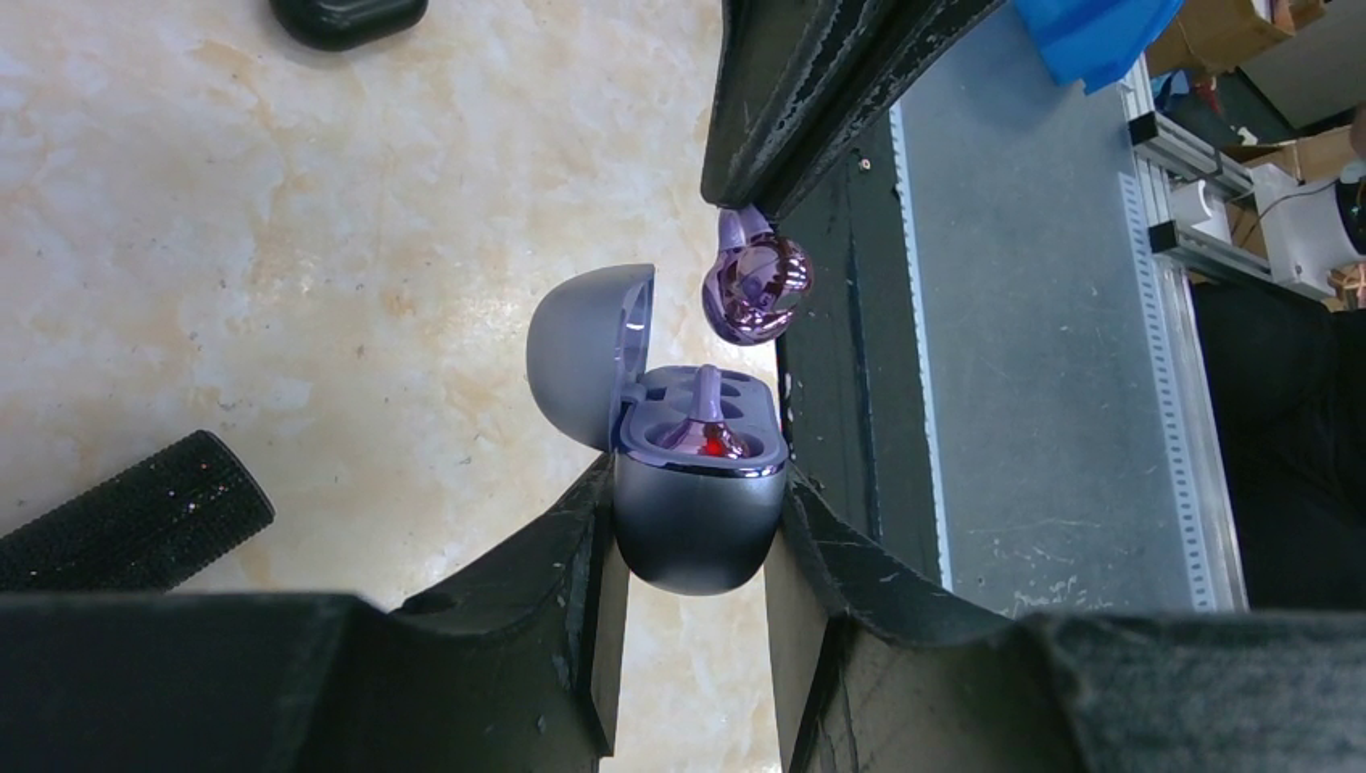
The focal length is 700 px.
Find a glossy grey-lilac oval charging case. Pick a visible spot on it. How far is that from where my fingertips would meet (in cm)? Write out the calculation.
Where the fingertips would meet: pixel (694, 477), depth ≈ 14.9 cm
Glossy grey-lilac oval charging case: pixel (695, 503), depth ≈ 10.1 cm
Forward = object depth − fingertip depth = 10.1 − 14.9 = -4.8 cm
Right of the fingertips ≈ 0.0 cm
Down from the fingertips ≈ -0.2 cm
Straight-line distance = √(forward² + right² + down²) = √((-4.8)² + 0.0² + (-0.2)²) = 4.8 cm
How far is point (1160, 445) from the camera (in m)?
0.646
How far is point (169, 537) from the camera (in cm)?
20.8
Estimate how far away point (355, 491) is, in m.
0.270
